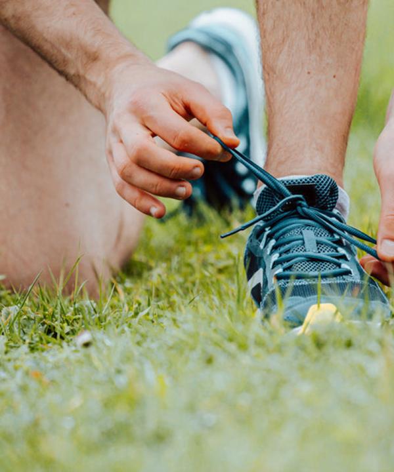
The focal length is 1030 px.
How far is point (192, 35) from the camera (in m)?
1.178
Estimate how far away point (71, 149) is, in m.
0.955
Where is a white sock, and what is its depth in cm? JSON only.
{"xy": [339, 206], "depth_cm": 78.0}
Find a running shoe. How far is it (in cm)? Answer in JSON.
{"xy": [237, 96], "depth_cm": 114.9}
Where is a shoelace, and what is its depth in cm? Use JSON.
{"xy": [295, 221], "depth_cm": 74.3}
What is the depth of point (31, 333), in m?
0.720
